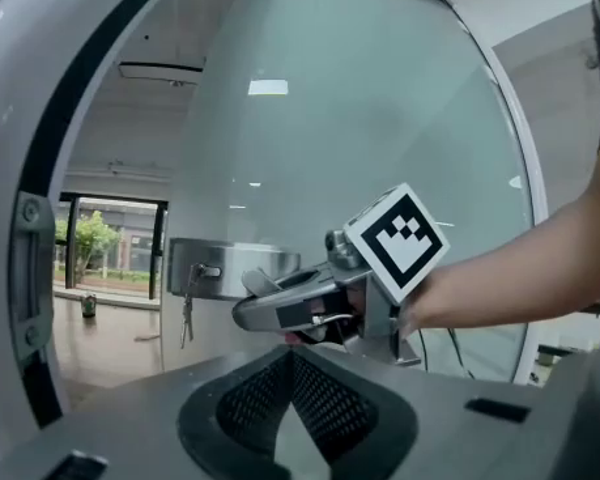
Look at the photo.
> How distant is the spot at (x=131, y=326) from the spot at (x=384, y=276)? Measure in meters.
2.95
> Does the spot at (x=384, y=276) appear closer to the camera than the spot at (x=148, y=250) in this picture?
yep
> Please verify whether the lens is less than 0.9 m from the spot at (x=137, y=94).
nope
> How far back from the lens is the spot at (x=157, y=321)? Measure in meters.
2.24
> Do you think the spot at (x=388, y=311) or the spot at (x=131, y=326) is closer to the camera?
spot at (x=388, y=311)
> does the spot at (x=366, y=351) sit further than 0.07 m away from the lens
yep
> Measure the straight-line distance from the spot at (x=366, y=351) to the spot at (x=148, y=250). Measure in meters.
3.87
